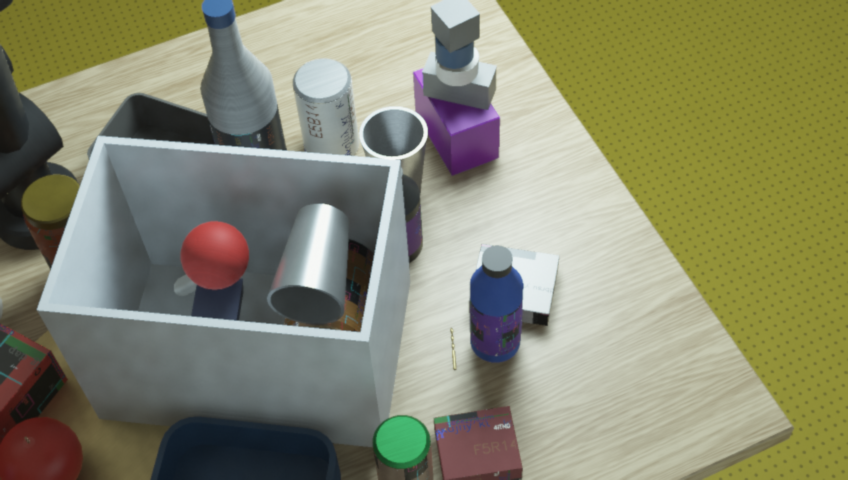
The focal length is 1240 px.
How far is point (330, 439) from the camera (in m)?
1.255
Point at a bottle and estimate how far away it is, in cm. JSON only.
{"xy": [237, 87], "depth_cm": 125.6}
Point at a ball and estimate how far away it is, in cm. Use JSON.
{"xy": [214, 255], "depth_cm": 118.4}
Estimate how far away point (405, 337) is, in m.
1.329
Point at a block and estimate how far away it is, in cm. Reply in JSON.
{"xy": [455, 23], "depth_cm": 129.8}
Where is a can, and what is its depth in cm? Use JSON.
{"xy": [326, 108], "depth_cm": 137.2}
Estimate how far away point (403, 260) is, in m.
1.283
